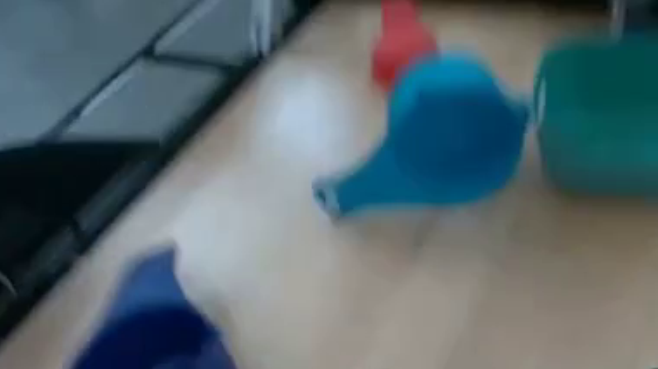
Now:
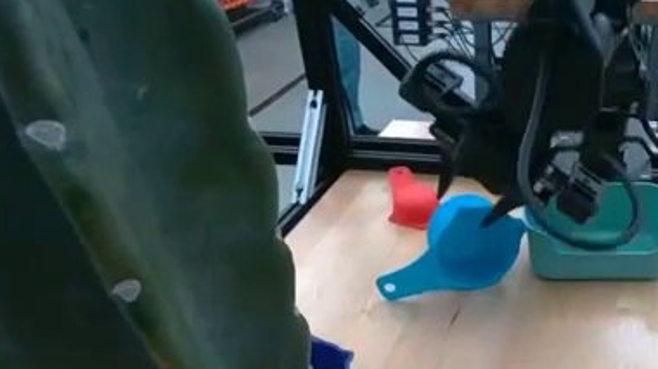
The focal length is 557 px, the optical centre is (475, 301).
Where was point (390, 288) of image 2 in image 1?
[330, 197]
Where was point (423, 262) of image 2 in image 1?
[376, 162]
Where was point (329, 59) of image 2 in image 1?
out of view
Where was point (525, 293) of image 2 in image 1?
[530, 216]
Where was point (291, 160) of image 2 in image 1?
out of view
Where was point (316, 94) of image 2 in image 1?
out of view
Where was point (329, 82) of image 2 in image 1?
out of view
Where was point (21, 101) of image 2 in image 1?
moved
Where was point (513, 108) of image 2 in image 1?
out of view
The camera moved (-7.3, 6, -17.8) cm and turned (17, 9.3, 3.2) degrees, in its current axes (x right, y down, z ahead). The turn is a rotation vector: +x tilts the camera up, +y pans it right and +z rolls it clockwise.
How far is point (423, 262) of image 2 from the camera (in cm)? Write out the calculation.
In image 1: (376, 162)
Lens distortion: small
Without the rotation = (376, 162) rotated by (-17, -9.3, -3.2) degrees = (280, 336)
Disparity in x = 280 − 423 = -143 px
Pixels from centre = 280 − 475 = -195 px
Depth = (focal length × move right − pixels from centre × move ahead) / disparity = (557 × (-7.3) − (-195) × (-17.8)) / (-143) = (-4066.1 − 3471) / (-143) = -7537.1 / (-143) = 52.7 cm
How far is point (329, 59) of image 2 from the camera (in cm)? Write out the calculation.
In image 1: out of view, so can't triangulate
Depth ≈ 71.0 cm
